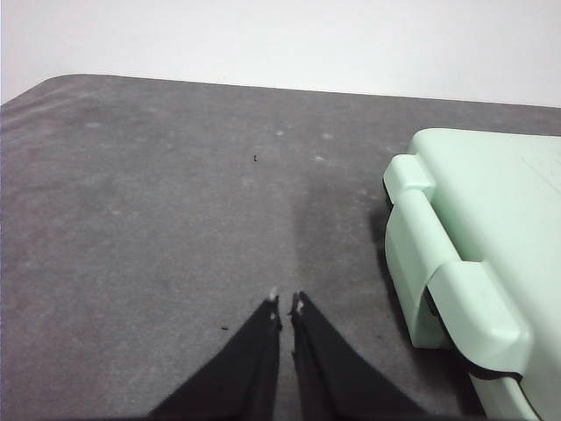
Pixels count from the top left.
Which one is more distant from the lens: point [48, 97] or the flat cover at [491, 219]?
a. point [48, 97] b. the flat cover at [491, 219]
a. point [48, 97]
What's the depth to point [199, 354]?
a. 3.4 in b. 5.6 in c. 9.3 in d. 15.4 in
c. 9.3 in
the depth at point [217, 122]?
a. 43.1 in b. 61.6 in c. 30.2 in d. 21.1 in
d. 21.1 in
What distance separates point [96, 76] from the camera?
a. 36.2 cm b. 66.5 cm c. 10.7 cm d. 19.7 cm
b. 66.5 cm
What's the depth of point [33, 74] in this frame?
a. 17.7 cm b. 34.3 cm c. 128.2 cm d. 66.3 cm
d. 66.3 cm
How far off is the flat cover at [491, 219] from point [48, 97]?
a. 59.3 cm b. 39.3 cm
a. 59.3 cm
